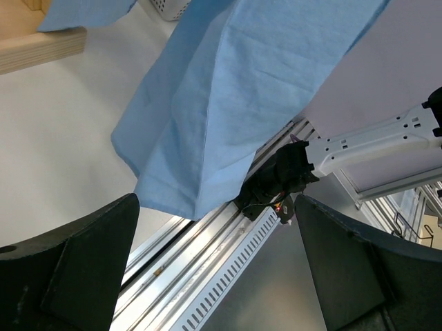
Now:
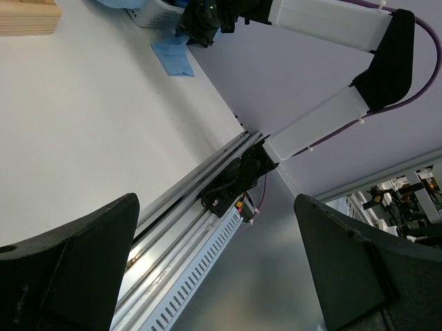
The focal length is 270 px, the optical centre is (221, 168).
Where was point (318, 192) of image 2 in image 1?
[375, 183]
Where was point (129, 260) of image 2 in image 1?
[158, 268]
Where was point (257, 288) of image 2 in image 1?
[292, 293]
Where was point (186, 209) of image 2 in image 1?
[216, 214]
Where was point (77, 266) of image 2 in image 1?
on the gripper
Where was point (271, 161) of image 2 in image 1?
[304, 164]
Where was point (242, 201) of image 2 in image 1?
[281, 200]
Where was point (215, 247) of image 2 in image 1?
[247, 252]
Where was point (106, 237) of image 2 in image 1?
on the gripper
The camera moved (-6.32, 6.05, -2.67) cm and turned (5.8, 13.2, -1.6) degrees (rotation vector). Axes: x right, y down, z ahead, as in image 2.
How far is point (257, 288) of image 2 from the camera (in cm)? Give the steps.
Match in image 1: (292, 293)
Lens distortion: small
With the camera's turn undone = (292, 293) rotated by (-5.8, -13.2, 1.6) degrees = (226, 324)
Shift in y = 324 - 288 = 36 px
Pixels from centre = 324 - 168 = 156 px
Depth = (focal length · move down - pixels from centre · move ahead) / shift = (270 · 6.05 - 156 · (-2.67)) / 36 = (1633.5 - (-416.52)) / 36 = 2050.02 / 36 = 56.9 cm
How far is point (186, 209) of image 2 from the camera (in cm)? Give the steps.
Match in image 1: (216, 214)
Lens distortion: small
With the camera's turn undone = (216, 214) rotated by (-5.8, -13.2, 1.6) degrees = (150, 244)
Shift in x = 150 - 186 = -36 px
Pixels from centre = 150 - 221 = -71 px
Depth = (focal length · move right - pixels from centre · move ahead) / shift = (270 · (-6.32) - (-71) · (-2.67)) / (-36) = (-1706.4 - 189.57) / (-36) = -1895.97 / (-36) = 52.7 cm
